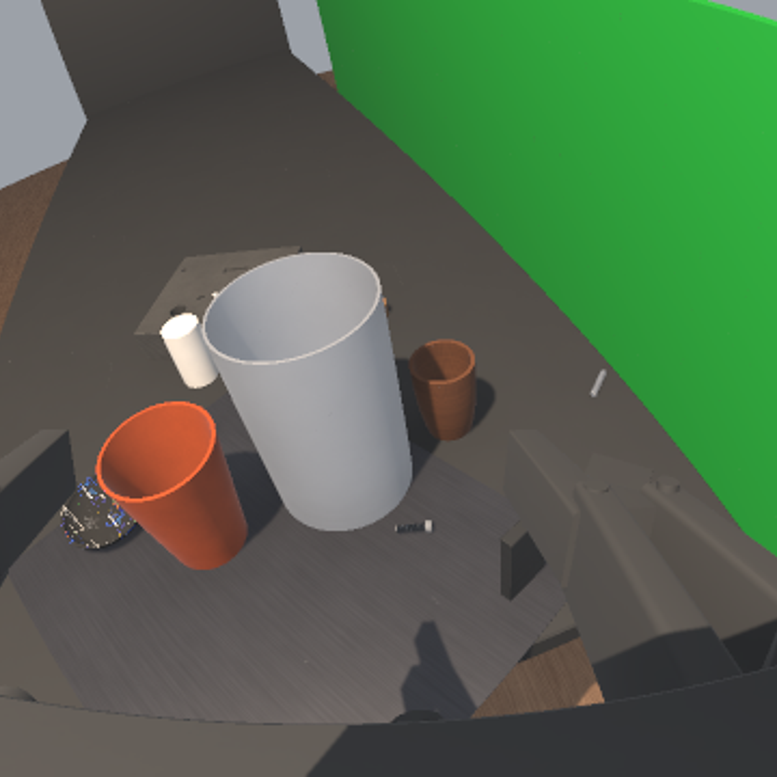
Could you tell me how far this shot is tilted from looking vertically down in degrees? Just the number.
47
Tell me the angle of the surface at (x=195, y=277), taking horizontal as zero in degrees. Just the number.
0
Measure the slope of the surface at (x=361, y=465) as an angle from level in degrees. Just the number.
89
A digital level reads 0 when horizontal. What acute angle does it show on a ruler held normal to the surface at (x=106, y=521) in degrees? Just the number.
90
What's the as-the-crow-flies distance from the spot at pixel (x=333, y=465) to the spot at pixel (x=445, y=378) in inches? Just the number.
6.0
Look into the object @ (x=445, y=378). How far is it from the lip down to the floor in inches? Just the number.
2.7
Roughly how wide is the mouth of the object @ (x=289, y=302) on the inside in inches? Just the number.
4.4
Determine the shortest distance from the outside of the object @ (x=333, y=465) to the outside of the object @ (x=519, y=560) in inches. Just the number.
4.2
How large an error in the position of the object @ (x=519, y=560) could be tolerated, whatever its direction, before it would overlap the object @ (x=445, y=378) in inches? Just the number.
4.8
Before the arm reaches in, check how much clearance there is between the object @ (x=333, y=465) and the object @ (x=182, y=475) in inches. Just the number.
0.7
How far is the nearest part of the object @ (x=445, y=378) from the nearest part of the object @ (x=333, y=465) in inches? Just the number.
0.7
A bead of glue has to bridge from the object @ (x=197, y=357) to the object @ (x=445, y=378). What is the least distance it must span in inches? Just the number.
8.8
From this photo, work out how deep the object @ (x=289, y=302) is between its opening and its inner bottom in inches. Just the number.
6.5
